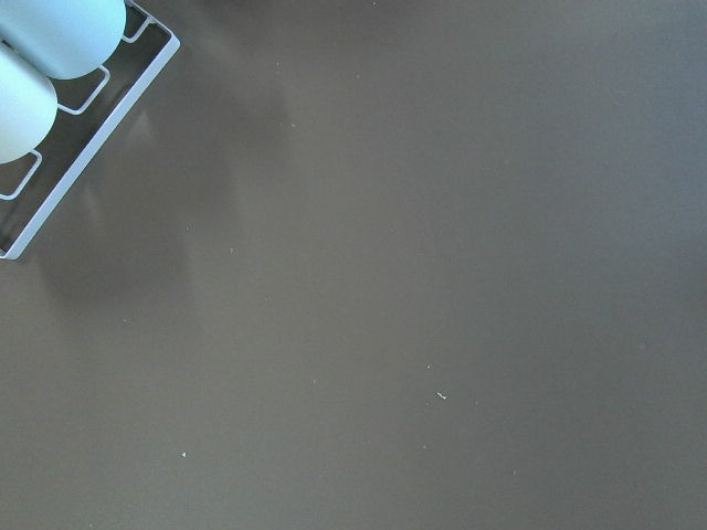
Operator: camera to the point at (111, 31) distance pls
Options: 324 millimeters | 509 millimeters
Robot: 324 millimeters
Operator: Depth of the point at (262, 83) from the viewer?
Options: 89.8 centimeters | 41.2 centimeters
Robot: 41.2 centimeters
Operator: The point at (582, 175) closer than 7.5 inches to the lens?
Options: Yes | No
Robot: No
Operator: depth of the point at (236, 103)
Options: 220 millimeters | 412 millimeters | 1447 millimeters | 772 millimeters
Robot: 412 millimeters
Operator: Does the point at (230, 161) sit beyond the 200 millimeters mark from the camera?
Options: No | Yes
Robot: Yes
